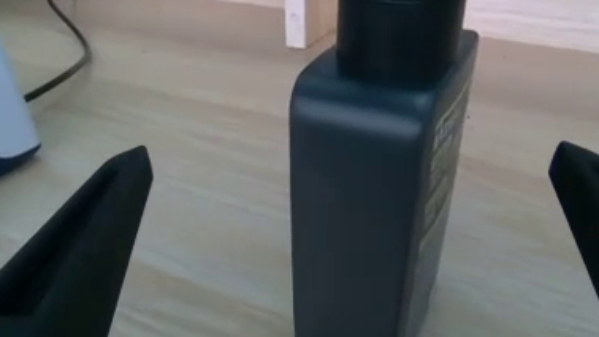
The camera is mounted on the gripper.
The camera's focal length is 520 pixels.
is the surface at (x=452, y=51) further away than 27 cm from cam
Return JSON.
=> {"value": false}
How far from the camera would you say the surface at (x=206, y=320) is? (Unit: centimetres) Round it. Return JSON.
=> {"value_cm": 18}
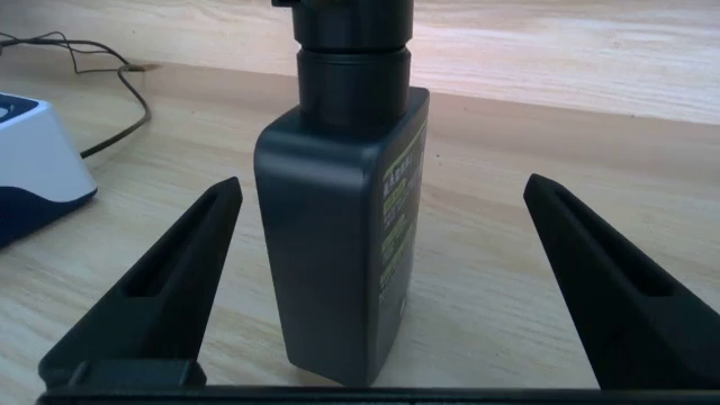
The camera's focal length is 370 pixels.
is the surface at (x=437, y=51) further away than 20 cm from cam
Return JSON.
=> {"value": true}
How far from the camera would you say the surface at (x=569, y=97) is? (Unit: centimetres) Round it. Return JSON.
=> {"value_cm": 36}
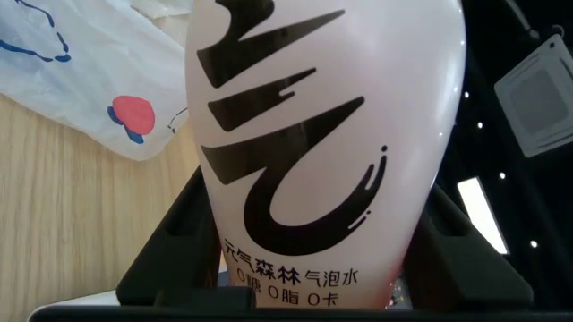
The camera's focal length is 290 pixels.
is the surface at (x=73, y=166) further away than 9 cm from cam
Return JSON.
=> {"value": true}
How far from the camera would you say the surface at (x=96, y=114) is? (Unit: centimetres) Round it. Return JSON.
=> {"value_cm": 15}
